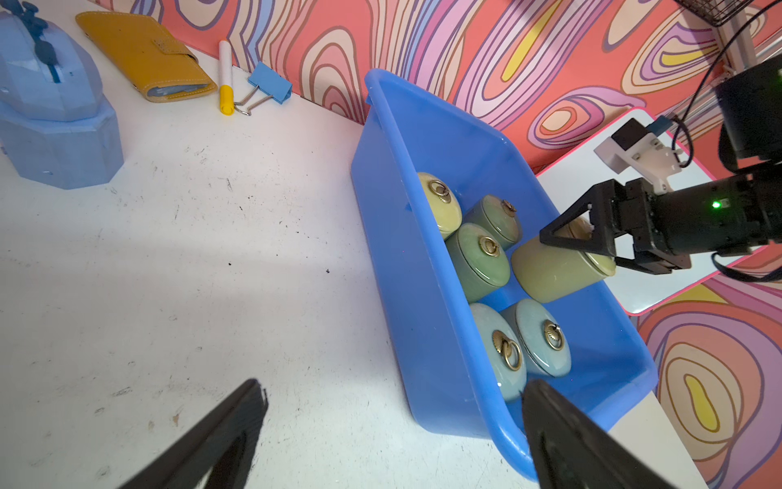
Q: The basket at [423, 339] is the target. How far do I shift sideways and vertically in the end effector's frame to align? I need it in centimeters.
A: 2.6 cm right, then 8.7 cm down.
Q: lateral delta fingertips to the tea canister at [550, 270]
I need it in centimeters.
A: 19.8 cm right.
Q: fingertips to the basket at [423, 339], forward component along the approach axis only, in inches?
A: 4.3 in.
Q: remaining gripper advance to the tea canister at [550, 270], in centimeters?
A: 22.8 cm.
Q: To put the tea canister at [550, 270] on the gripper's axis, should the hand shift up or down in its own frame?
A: Down.
